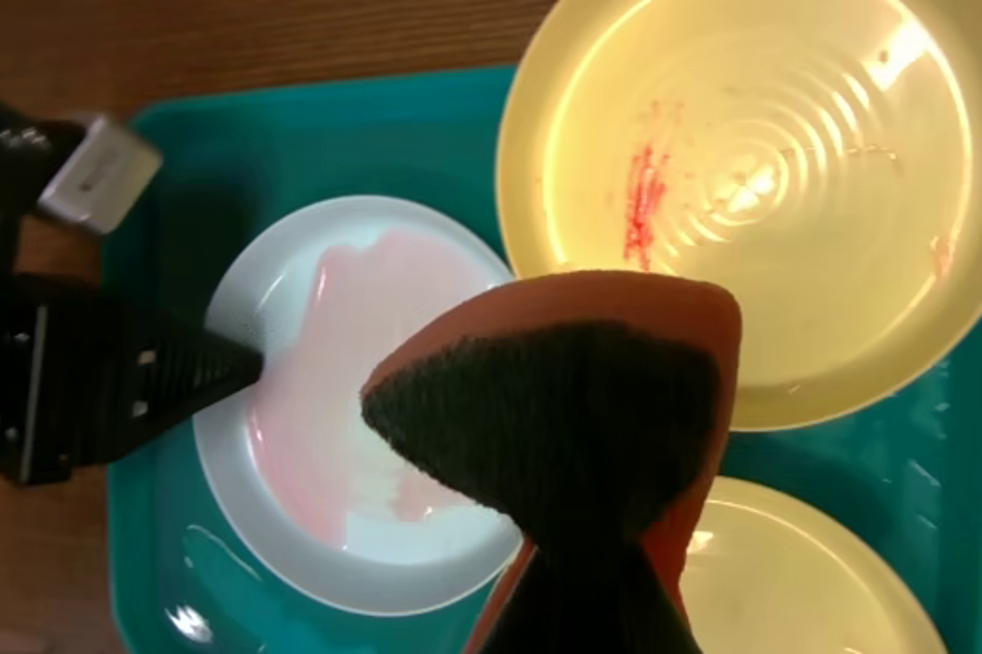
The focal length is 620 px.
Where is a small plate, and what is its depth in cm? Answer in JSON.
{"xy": [365, 265], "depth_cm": 29.2}
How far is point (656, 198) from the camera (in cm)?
25.0
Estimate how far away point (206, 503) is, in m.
0.328
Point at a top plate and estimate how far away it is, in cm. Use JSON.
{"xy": [770, 146], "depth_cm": 23.8}
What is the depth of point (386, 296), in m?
0.290
